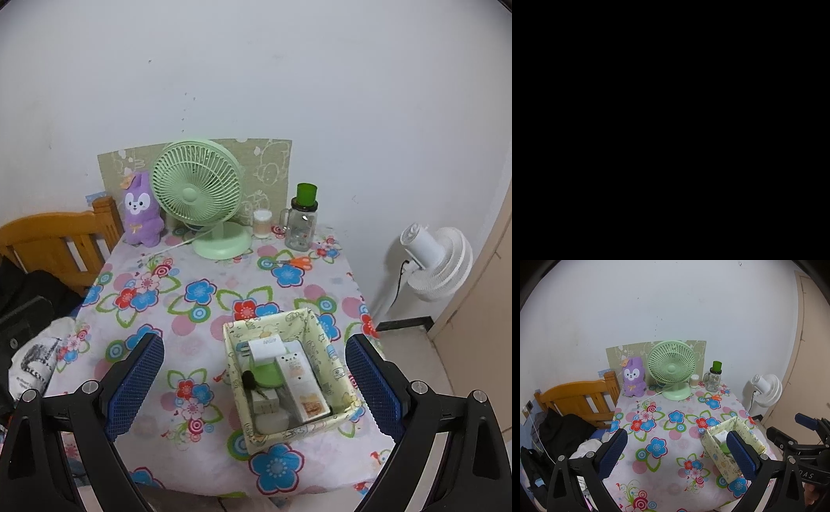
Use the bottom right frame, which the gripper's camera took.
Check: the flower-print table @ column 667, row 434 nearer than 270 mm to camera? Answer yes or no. no
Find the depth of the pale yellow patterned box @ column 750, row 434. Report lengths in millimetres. 361 mm
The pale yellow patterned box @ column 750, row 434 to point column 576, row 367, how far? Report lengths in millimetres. 1010 mm
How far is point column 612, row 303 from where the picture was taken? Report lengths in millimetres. 412 mm
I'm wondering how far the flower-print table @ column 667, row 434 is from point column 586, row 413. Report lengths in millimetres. 754 mm
